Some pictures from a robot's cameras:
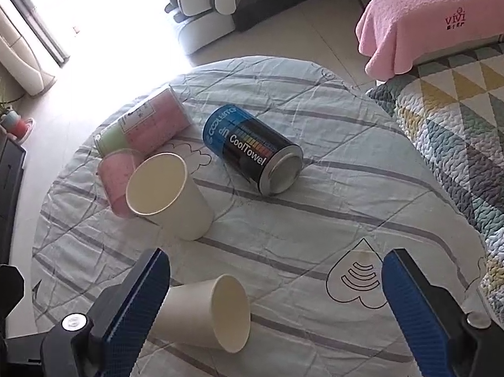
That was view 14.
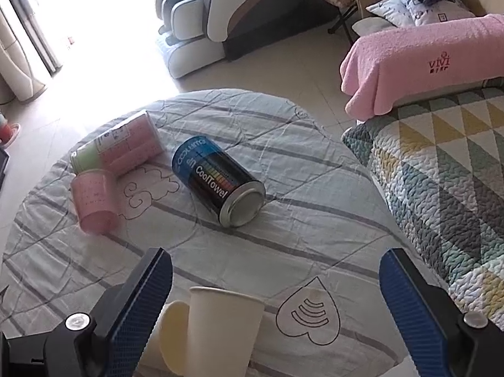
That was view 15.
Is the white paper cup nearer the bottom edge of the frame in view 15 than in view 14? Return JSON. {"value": "yes"}
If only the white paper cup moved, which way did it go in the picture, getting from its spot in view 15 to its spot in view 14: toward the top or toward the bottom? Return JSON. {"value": "toward the top"}
